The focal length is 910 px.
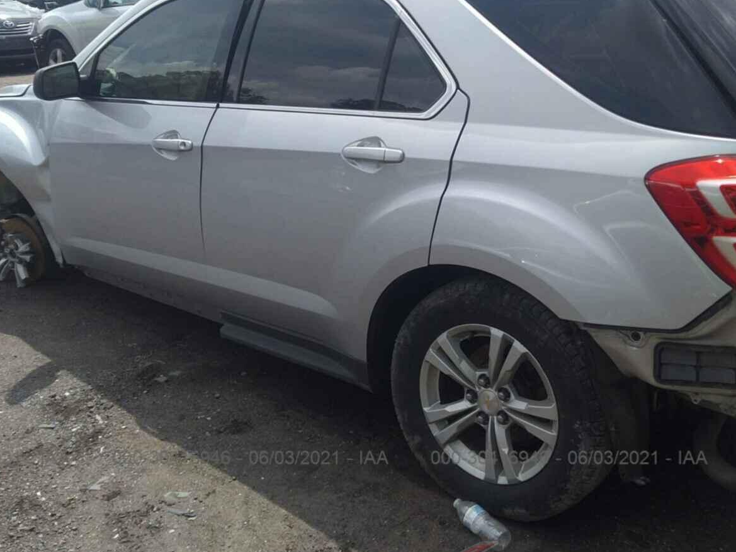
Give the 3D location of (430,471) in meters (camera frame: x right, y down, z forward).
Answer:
(0.23, 0.70, 3.30)

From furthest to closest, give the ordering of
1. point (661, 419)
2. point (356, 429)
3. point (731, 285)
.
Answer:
point (356, 429)
point (661, 419)
point (731, 285)

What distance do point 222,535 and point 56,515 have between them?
24.8 inches

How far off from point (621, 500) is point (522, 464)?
0.49 meters

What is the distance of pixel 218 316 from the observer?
13.4ft

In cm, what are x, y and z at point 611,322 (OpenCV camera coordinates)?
(71, 13, 261)

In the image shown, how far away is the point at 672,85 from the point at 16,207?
13.5ft

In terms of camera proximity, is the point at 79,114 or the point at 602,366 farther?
the point at 79,114

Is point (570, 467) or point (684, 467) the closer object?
point (570, 467)

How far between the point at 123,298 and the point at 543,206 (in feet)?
10.7

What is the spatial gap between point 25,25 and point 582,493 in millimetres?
14022

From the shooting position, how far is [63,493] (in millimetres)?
3491

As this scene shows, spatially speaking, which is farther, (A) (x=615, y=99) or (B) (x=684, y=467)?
(B) (x=684, y=467)

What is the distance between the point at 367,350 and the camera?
3408mm

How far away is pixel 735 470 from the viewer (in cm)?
284

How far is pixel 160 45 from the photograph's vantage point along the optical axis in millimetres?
4193

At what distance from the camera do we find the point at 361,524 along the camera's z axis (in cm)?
323

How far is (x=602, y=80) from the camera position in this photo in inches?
106

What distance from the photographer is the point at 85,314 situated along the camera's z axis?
514 centimetres

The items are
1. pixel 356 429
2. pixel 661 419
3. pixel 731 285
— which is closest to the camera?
pixel 731 285

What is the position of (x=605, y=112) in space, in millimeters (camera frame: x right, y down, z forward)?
(710, -489, 2673)

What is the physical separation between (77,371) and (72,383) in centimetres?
12

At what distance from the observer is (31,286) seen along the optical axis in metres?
5.53
